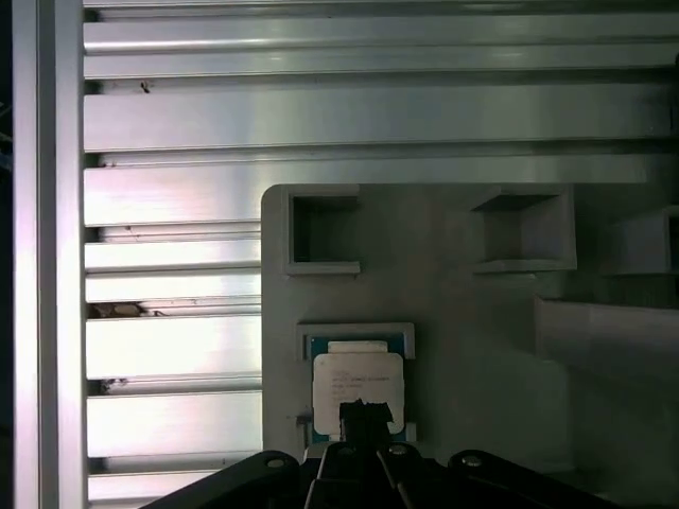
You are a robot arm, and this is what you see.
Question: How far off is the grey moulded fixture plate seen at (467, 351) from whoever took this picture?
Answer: 21.6 cm

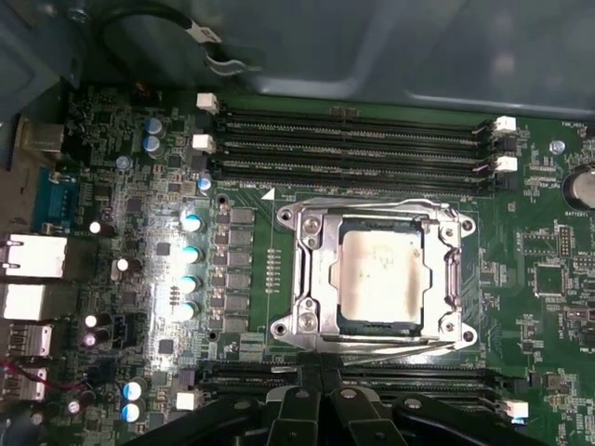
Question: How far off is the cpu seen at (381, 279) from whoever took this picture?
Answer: 17.8 cm

